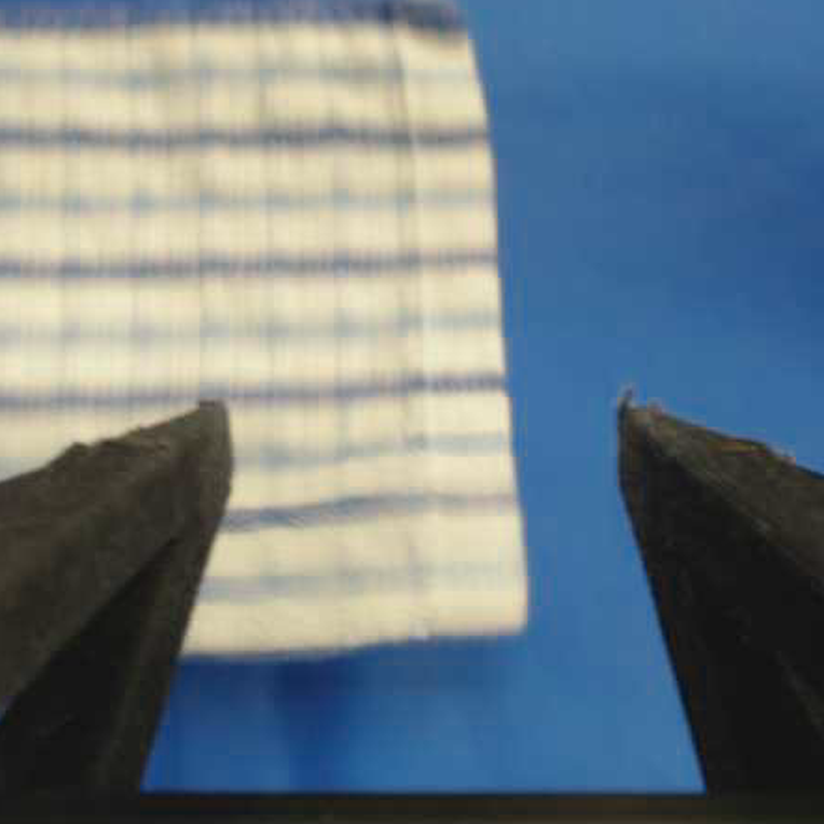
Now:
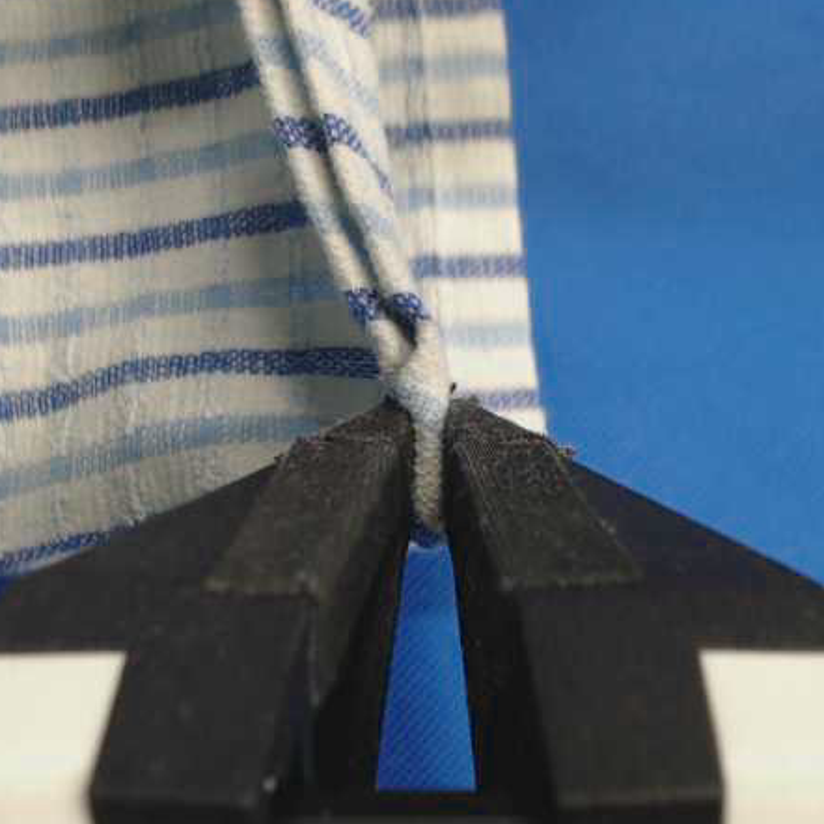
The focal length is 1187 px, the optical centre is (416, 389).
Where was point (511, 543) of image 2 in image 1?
on the gripper
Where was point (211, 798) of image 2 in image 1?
on the gripper
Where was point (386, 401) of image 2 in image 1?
moved
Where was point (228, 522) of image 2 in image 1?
on the gripper
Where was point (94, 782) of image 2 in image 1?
on the gripper
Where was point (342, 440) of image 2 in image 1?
on the gripper
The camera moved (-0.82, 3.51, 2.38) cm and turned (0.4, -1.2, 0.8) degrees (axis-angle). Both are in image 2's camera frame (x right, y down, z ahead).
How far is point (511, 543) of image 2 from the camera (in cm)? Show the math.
In image 1: it moves with the camera, so can't triangulate
Depth by eye ≈ 9.6 cm
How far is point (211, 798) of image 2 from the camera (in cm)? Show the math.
In image 1: it moves with the camera, so can't triangulate
Depth by eye ≈ 6.7 cm
